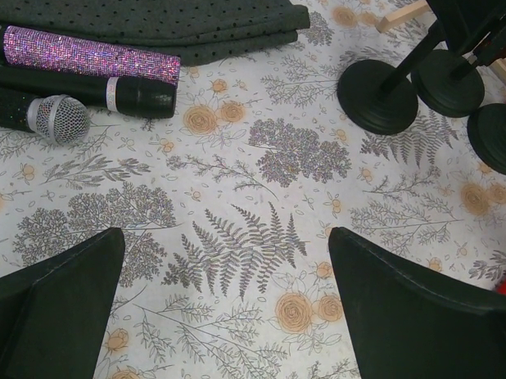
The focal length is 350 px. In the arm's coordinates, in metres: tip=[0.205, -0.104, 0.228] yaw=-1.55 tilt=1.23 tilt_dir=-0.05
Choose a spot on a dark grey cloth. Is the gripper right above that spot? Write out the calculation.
Dark grey cloth: pixel (205, 23)
Where the gripper would land: (189, 280)
Offset right in the image ≈ 0.003 m
Offset up in the image ≈ 0.309 m
Image right, in the arm's axes = (cos(yaw), sin(yaw)) = (cos(-1.55), sin(-1.55)) = (0.021, -1.000)
Image up, in the arm's axes = (-sin(yaw), cos(yaw)) = (1.000, 0.021)
Move = offset right * image right + offset up * image up = 0.003 * (0.021, -1.000) + 0.309 * (1.000, 0.021) = (0.309, 0.003) m
Goal = tip + move = (0.205, -0.104) + (0.309, 0.003) = (0.514, -0.101) m
Distance to move = sqrt(0.309^2 + 0.003^2) = 0.309 m
Lined up (within 0.02 m)? 0.309 >= 0.02, so no
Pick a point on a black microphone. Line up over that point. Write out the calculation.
Black microphone: pixel (139, 97)
Where the gripper would land: (189, 280)
Offset right in the image ≈ -0.063 m
Offset up in the image ≈ 0.181 m
Image right, in the arm's axes = (cos(yaw), sin(yaw)) = (cos(-1.55), sin(-1.55)) = (0.021, -1.000)
Image up, in the arm's axes = (-sin(yaw), cos(yaw)) = (1.000, 0.021)
Move = offset right * image right + offset up * image up = -0.063 * (0.021, -1.000) + 0.181 * (1.000, 0.021) = (0.180, 0.067) m
Goal = tip + move = (0.205, -0.104) + (0.180, 0.067) = (0.385, -0.037) m
Distance to move = sqrt(0.180^2 + 0.067^2) = 0.192 m
Lined up before moving (within 0.02 m)? 0.192 >= 0.02, so no
